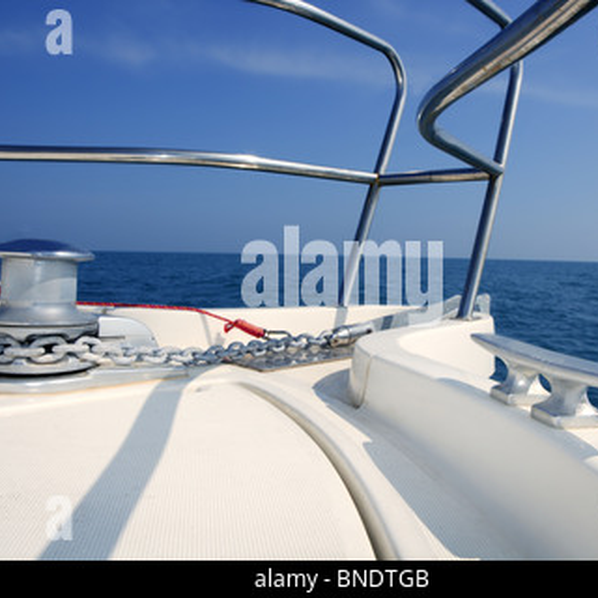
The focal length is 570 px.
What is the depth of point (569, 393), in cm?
64.6
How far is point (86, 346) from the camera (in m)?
0.97
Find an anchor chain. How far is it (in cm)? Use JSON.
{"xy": [157, 355], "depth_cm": 105.4}
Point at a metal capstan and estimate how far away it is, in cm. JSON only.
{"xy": [36, 303], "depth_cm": 93.7}
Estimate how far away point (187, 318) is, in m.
1.52
